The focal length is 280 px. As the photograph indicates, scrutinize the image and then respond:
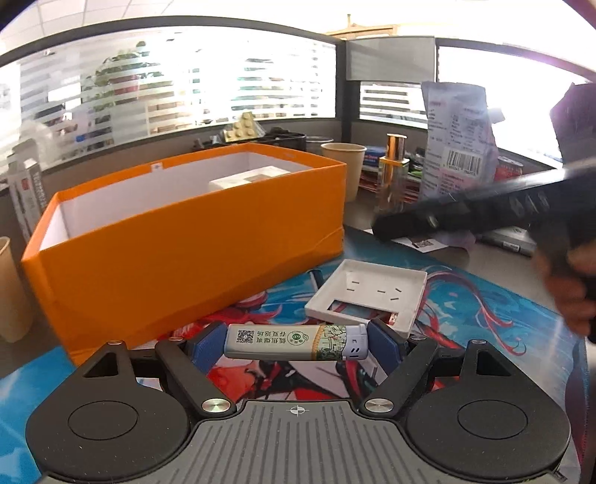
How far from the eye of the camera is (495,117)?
23.2 cm

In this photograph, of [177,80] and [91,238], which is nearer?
[91,238]

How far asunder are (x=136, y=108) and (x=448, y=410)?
0.50m

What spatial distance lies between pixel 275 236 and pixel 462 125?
10.53 inches

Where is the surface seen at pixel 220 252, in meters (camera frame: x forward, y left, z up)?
(0.205, 0.060, 0.004)

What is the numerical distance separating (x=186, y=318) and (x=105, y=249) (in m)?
0.09

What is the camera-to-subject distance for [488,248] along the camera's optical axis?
33.3cm

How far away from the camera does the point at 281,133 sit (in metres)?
0.50

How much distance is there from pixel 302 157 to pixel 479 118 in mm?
225

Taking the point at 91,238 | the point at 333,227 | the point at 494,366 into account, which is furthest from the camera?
the point at 333,227

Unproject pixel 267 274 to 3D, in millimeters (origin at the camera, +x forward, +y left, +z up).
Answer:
(246, 29, -16)

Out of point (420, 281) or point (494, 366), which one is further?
point (420, 281)

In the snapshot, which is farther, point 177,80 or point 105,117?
point 177,80

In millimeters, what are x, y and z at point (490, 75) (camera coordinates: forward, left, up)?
(355, -370, 352)

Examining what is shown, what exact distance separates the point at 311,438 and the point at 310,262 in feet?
0.76

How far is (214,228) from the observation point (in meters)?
0.19

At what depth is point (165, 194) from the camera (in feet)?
1.10

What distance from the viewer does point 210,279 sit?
209mm

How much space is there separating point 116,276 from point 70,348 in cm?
7.6

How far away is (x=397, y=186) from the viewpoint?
0.40m

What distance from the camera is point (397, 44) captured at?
1.500 ft

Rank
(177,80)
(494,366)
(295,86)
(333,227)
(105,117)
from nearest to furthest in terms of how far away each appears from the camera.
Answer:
(494,366) < (333,227) < (105,117) < (177,80) < (295,86)

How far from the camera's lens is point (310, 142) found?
1.701 feet
